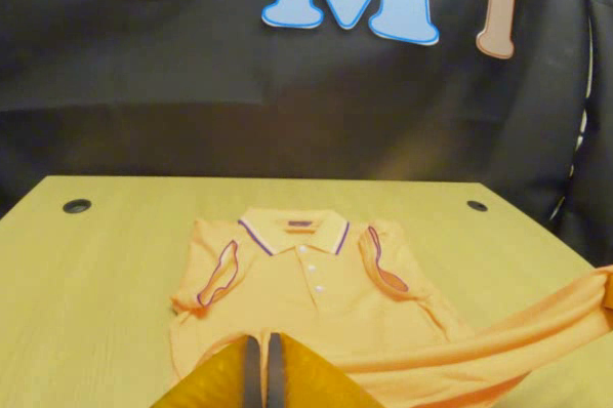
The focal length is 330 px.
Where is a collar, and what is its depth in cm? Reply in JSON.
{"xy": [282, 230], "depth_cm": 51.8}
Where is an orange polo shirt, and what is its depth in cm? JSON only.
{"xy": [304, 273], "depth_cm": 43.3}
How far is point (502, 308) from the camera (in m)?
0.359
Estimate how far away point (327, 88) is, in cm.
62.6
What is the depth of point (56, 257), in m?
0.418
